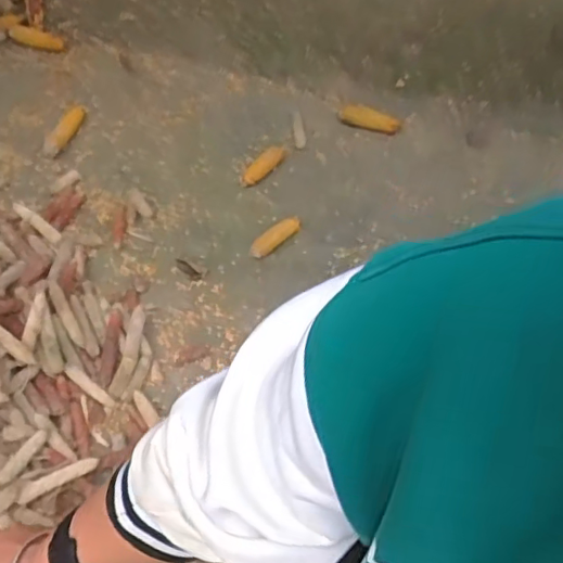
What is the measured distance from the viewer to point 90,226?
1522mm

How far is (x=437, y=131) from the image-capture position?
176.8 cm

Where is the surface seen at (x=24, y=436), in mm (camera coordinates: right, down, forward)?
(-522, 313, 1214)

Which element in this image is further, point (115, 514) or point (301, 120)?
point (301, 120)

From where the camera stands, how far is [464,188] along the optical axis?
1.680 metres

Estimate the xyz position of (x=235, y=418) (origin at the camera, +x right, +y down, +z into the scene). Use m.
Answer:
(-0.026, 0.073, 0.337)

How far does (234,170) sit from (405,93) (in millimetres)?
531

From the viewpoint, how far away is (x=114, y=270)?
1479mm

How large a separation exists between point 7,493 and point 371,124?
4.180 feet

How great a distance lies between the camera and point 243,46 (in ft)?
5.787

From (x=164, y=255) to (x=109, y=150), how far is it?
1.125 feet

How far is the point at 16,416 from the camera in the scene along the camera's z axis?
122.8 centimetres

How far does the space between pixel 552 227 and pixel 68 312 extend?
1285 millimetres

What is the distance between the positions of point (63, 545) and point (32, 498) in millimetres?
794

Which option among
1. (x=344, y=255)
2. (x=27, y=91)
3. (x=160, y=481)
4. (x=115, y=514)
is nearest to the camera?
(x=160, y=481)

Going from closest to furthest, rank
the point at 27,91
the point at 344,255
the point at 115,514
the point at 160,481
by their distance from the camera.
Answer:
the point at 160,481 → the point at 115,514 → the point at 344,255 → the point at 27,91

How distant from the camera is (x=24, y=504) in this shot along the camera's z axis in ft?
3.755

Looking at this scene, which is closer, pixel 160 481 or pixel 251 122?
pixel 160 481

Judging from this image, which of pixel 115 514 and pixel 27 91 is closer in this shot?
pixel 115 514

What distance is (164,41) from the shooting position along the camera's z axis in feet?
5.751

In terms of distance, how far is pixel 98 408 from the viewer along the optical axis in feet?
4.302

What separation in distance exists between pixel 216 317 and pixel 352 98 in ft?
2.387

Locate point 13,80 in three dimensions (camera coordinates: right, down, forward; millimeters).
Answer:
(-741, -553, 1666)
